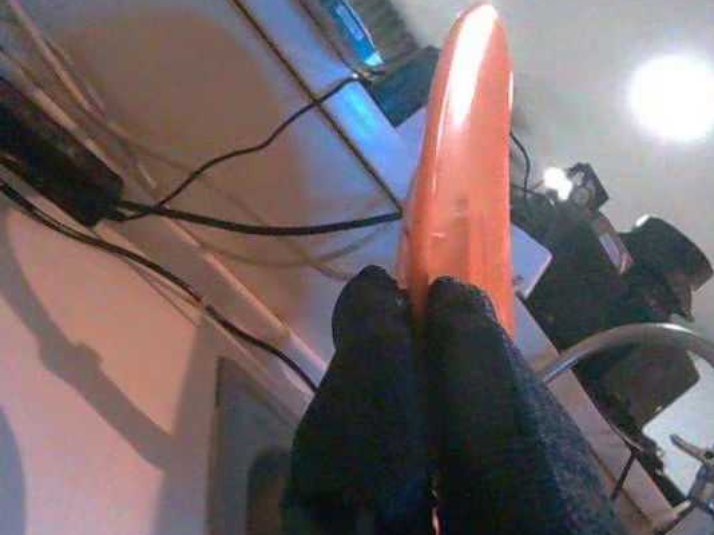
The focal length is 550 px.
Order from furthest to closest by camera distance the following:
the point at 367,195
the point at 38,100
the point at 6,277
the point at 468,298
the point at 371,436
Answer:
the point at 367,195 > the point at 38,100 > the point at 6,277 > the point at 468,298 > the point at 371,436

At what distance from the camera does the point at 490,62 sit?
0.516ft

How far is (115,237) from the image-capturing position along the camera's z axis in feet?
1.421

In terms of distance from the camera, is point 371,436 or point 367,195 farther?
point 367,195

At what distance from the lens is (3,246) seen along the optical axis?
308 mm

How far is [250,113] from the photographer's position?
0.439 m

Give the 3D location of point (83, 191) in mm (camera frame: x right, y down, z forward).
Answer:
(-198, -54, 395)

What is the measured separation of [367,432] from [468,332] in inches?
0.92

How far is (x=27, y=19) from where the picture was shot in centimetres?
38.6

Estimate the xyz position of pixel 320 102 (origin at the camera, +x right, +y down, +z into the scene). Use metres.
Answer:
(-0.029, -0.132, 0.436)

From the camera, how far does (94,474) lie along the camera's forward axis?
0.811 feet

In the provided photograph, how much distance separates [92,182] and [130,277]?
0.244 feet

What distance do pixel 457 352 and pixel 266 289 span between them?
453 millimetres

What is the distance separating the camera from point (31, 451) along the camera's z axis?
22.7 cm

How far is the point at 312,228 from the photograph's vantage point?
424mm

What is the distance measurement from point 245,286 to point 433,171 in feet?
1.384

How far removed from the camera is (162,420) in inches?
12.62

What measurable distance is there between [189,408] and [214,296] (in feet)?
0.496

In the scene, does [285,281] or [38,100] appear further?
[285,281]

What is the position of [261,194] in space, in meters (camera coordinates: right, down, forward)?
(-0.082, -0.061, 0.467)

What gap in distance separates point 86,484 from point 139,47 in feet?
1.036

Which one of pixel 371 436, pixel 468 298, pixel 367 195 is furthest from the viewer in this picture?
pixel 367 195

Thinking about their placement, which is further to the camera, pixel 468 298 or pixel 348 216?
pixel 348 216
